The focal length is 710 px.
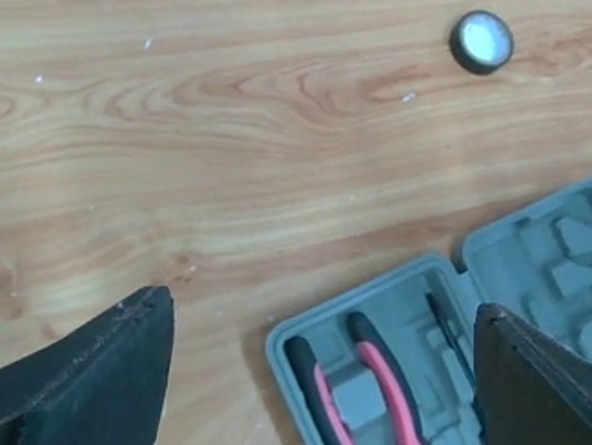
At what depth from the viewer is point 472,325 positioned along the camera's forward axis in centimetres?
40.4

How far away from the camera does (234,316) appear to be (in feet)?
1.296

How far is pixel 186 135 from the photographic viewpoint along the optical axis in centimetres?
41.2

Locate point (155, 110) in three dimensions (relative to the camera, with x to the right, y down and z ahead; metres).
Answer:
(-0.080, -0.064, 0.411)

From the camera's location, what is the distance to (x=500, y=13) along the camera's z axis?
494 mm

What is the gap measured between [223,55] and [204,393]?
0.197m

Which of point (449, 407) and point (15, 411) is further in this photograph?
point (449, 407)

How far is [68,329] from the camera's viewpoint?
371mm

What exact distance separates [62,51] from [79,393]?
34.7cm

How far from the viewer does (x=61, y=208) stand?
38.4cm

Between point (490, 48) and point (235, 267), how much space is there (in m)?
0.227

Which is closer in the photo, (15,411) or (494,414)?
(15,411)

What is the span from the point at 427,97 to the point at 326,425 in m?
0.220

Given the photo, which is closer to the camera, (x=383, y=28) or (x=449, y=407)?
(x=449, y=407)

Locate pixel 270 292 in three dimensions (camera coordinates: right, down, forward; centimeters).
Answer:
(-1.4, 3.9, 40.4)

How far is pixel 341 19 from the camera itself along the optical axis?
0.458 m

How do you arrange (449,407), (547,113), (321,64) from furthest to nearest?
(547,113) → (321,64) → (449,407)

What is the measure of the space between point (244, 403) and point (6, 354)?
124 mm

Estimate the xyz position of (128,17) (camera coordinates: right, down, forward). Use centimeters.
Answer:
(-9.8, -12.0, 42.0)

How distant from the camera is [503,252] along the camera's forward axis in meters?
0.442

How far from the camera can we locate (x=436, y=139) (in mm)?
456

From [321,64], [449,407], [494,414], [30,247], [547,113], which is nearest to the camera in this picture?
[494,414]
